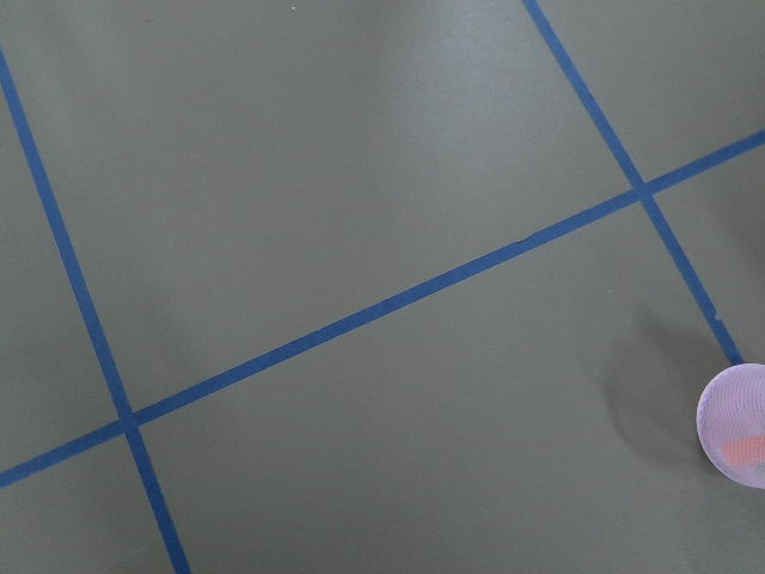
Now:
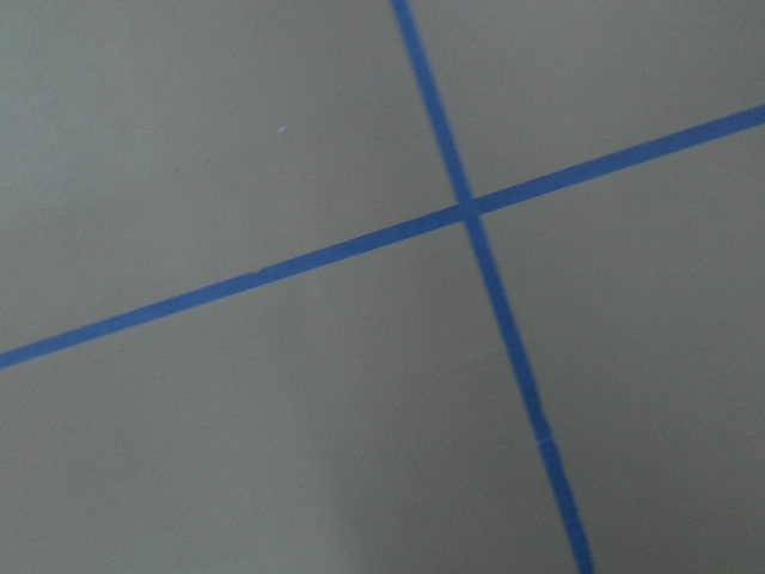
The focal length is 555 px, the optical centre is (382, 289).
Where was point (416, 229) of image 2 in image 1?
[87, 443]
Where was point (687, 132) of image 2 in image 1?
[295, 342]
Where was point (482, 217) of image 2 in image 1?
[141, 427]
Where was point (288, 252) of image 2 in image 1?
out of view
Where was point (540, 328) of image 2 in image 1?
[195, 517]
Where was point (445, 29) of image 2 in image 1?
[103, 274]
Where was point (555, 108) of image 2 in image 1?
[194, 331]
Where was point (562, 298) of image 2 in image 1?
[211, 489]
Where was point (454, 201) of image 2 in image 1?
[118, 416]
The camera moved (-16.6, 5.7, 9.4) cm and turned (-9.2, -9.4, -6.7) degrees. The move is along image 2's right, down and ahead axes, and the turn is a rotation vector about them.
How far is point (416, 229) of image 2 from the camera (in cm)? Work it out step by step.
In image 1: (87, 443)
Lens distortion: small
Without the rotation = (87, 443) rotated by (9.2, 9.4, 6.7) degrees = (192, 316)
Shift in x = 192 - 416 = -224 px
Pixels from centre = 192 - 382 = -190 px
Depth = (focal length * move right - pixels from centre * move ahead) / shift = (555 * (-16.6) - (-190) * 9.4) / (-224) = (-9213 - (-1786)) / (-224) = -7427 / (-224) = 33.2 cm
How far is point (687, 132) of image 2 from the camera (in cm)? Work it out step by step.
In image 1: (295, 342)
Lens distortion: small
Without the rotation = (295, 342) rotated by (9.2, 9.4, 6.7) degrees = (386, 247)
Shift in x = 386 - 687 = -301 px
Pixels from centre = 386 - 382 = 4 px
Depth = (focal length * move right - pixels from centre * move ahead) / shift = (555 * (-16.6) - 4 * 9.4) / (-301) = (-9213 - 37.6) / (-301) = -9250.6 / (-301) = 30.7 cm
